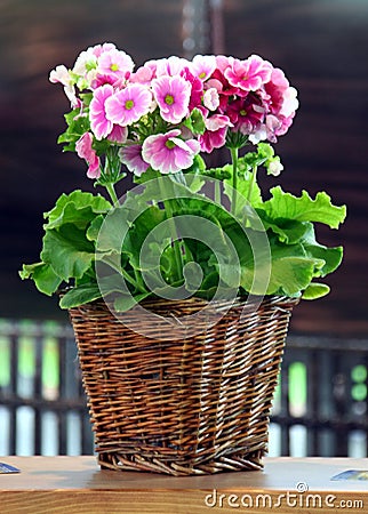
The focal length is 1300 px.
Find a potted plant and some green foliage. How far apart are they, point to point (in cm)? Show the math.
Potted plant: pixel (182, 256), depth ≈ 91.3 cm
Green foliage: pixel (186, 238), depth ≈ 91.0 cm
Difference across the image ≈ 1.3 cm
Depth difference = 91.3 − 91.0 = 0.3 cm
Straight-line distance = √(difference across the image² + depth difference²) = √(1.3² + 0.3²) = 1.3 cm
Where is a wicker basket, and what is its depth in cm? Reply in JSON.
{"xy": [182, 386], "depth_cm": 89.4}
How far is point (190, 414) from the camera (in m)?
0.899
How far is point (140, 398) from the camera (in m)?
0.907
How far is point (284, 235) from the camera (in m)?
0.911
